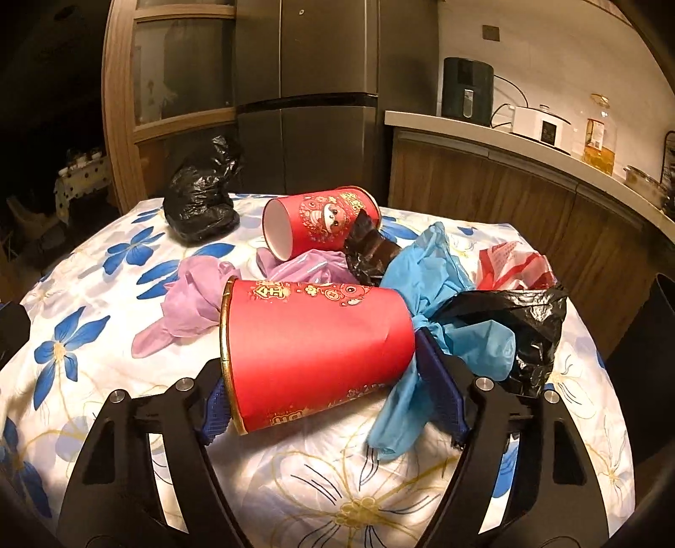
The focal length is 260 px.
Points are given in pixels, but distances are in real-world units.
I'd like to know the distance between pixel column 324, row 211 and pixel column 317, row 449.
0.164 meters
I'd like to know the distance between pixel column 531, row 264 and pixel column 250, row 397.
0.211 meters
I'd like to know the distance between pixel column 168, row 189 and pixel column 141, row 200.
0.865 meters
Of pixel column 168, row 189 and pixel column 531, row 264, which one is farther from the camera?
Pixel column 168, row 189
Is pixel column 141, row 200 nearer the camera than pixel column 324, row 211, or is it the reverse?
Pixel column 324, row 211
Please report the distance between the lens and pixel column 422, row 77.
0.819 meters
